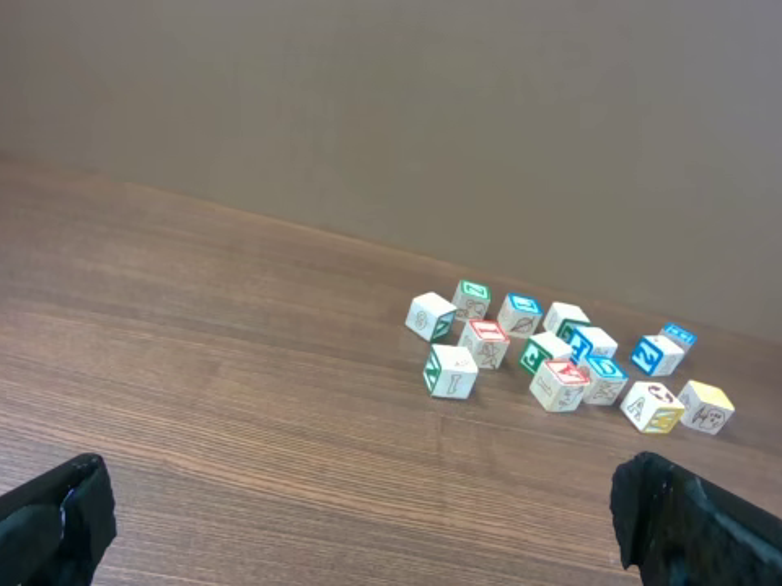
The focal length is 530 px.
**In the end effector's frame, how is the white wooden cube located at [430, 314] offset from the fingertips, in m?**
Right by 0.050m; down by 0.148m; forward by 0.337m

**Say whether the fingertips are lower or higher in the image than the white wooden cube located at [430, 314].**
Lower

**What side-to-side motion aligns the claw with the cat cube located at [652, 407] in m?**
Right by 0.224m

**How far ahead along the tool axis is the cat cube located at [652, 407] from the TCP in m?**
0.268m

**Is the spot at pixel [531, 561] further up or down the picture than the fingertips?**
Down

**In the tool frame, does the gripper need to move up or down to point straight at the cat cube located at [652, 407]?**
Down

